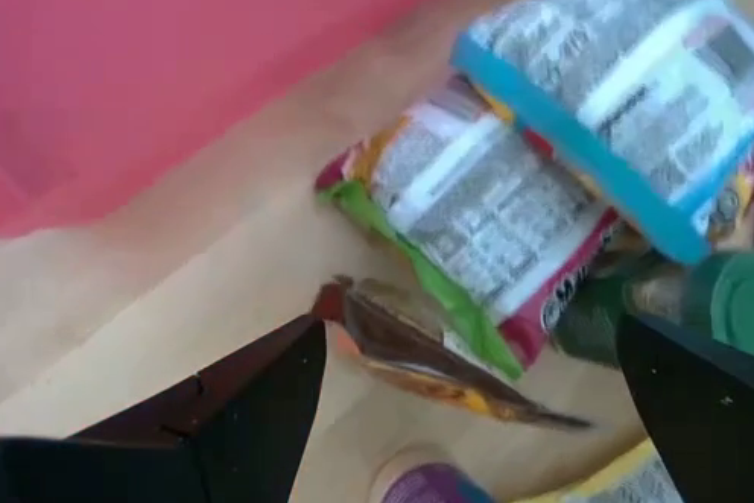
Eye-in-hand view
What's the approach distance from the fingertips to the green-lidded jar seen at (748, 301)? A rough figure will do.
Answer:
0.04 m
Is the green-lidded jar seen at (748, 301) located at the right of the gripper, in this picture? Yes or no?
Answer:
yes
